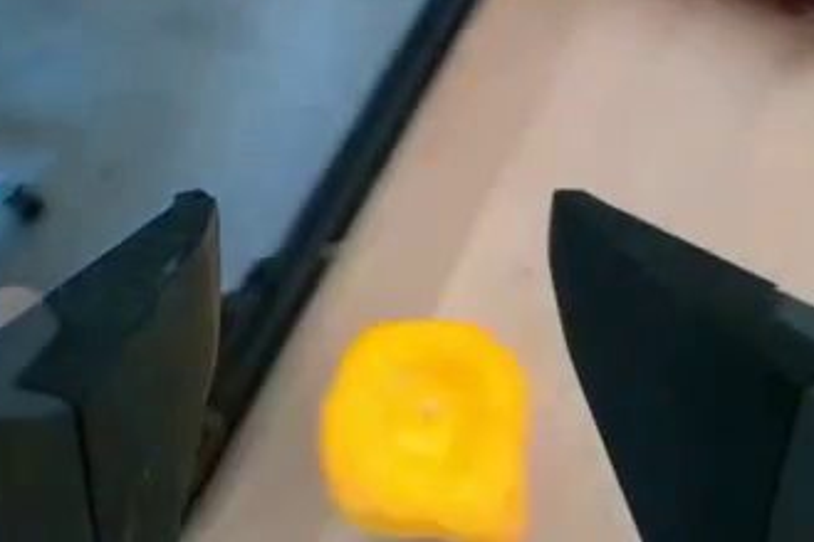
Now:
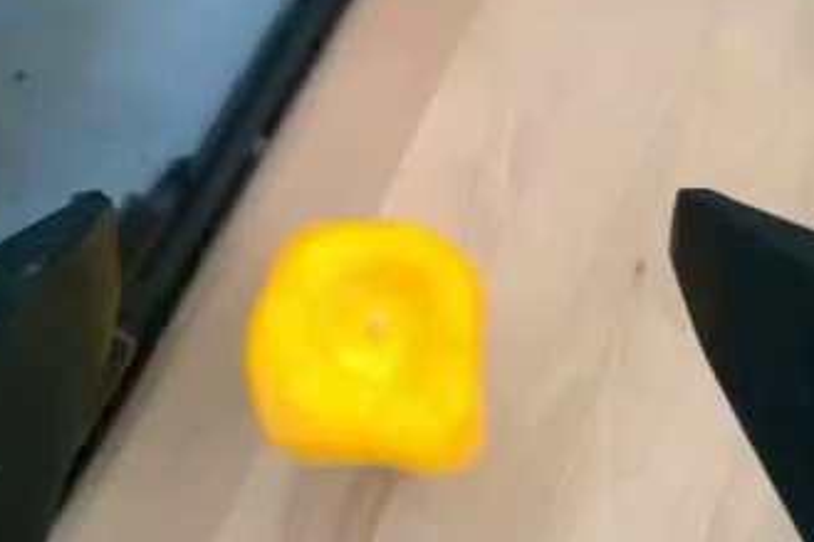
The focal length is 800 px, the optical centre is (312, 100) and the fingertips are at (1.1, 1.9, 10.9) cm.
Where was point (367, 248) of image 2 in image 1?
[425, 343]
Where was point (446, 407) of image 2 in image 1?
[494, 480]
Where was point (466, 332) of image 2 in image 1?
[510, 415]
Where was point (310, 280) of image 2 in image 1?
[375, 370]
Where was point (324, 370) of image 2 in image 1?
[386, 448]
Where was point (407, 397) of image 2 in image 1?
[459, 473]
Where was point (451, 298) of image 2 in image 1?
[497, 387]
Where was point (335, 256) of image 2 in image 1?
[397, 348]
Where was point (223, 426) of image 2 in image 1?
[301, 501]
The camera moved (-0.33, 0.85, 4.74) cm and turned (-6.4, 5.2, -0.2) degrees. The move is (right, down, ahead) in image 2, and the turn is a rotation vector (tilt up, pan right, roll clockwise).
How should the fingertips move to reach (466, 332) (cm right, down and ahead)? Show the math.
Same point in image 1: (510, 415)
Lens distortion: small
Corrected for the turn = (510, 415) rotated by (6.4, -5.2, 0.2) degrees = (428, 312)
Disparity in x = 428 − 466 = -38 px
Pixels from centre = 428 − 312 = 116 px
Depth = (focal length × move right − pixels from centre × move ahead) ÷ disparity = (800 × (-0.33) − 116 × 4.74) ÷ (-38) = (-264 − 549.84) ÷ (-38) = -813.84 ÷ (-38) = 21.4 cm
Right of the camera = (x − centre x) × depth ÷ focal length = (466 − 312) × 21.4 ÷ 800 = 4.1 cm
Down from the camera = (y − centre y) × depth ÷ focal length = (332 − 100) × 21.4 ÷ 800 = 6.2 cm
Offset = (right, down, depth) − fingertips = (4.1, 6.2, 21.4) − (1.1, 1.9, 10.9) = (3.0, 4.3, 10.5) cm
Between the fingers? no
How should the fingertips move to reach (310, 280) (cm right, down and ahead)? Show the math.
Same point in image 1: (375, 370)
Lens distortion: small
Corrected for the turn = (375, 370) rotated by (6.4, -5.2, 0.2) degrees = (301, 273)
Disparity in x = 301 − 310 = -9 px, too small to triangulate
Depth ≈ 22.4 cm
Right of the camera = (x − centre x) × depth ÷ focal length = (310 − 312) × 22.4 ÷ 800 = -0.1 cm
Down from the camera = (y − centre y) × depth ÷ focal length = (280 − 100) × 22.4 ÷ 800 = 5.0 cm
Offset = (right, down, depth) − fingertips = (-0.1, 5.0, 22.4) − (1.1, 1.9, 10.9) = (-1.2, 3.1, 11.5) cm
Between the fingers? no
